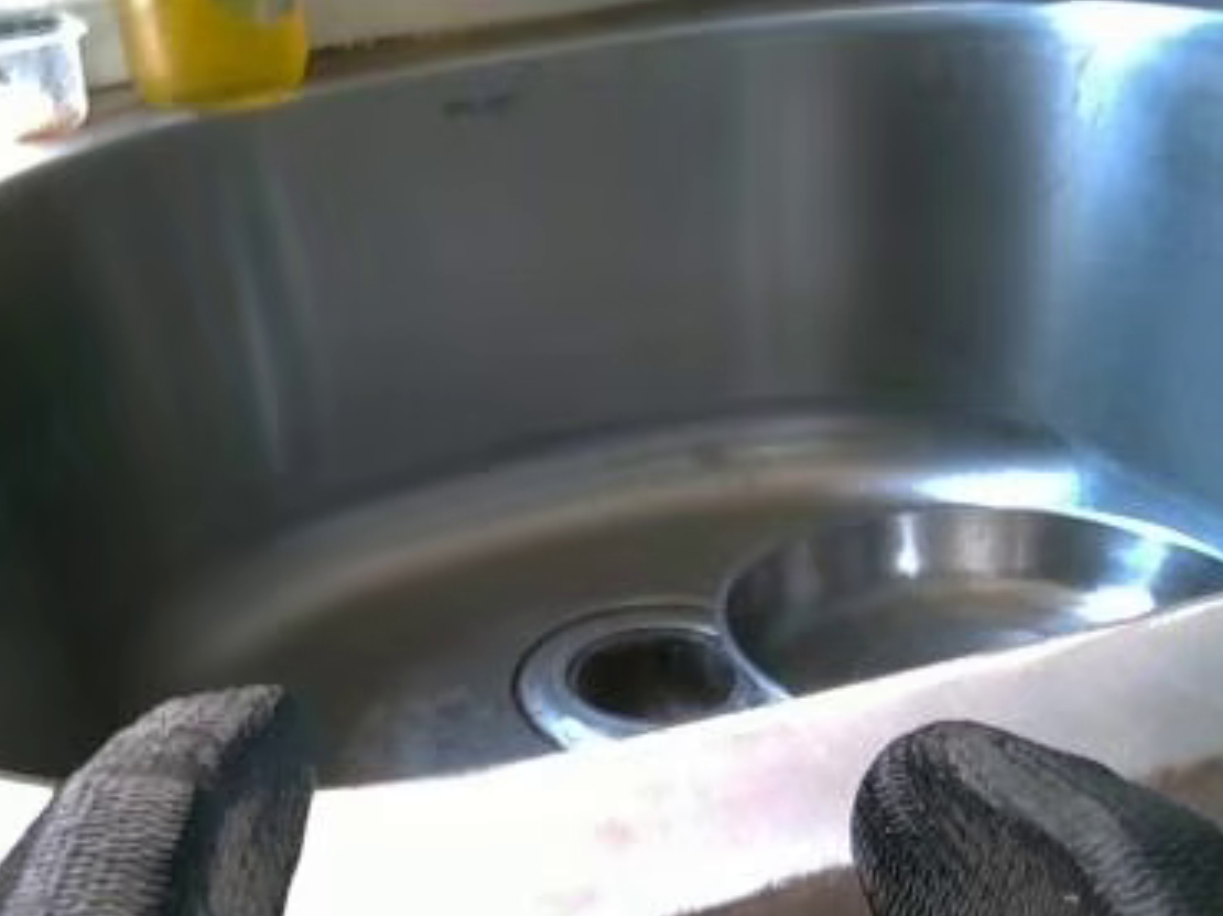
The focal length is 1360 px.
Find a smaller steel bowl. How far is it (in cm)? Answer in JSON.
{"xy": [890, 590], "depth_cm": 51.9}
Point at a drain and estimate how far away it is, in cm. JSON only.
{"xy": [646, 666], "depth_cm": 53.2}
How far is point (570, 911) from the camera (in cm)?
11.9
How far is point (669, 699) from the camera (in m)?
0.514
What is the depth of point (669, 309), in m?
0.591
